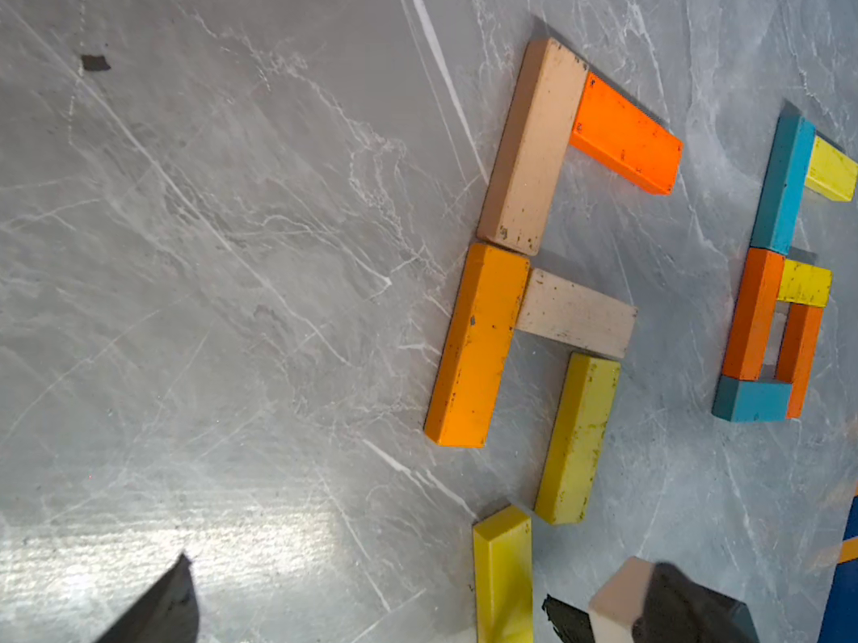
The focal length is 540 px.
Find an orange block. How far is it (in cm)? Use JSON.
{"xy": [628, 143], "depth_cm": 28.2}
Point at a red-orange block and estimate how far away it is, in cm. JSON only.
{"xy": [795, 362], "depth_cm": 44.4}
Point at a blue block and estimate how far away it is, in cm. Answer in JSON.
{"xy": [795, 132], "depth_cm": 38.3}
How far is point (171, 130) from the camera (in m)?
0.18
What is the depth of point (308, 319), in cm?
21.4
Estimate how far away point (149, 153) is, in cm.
17.4
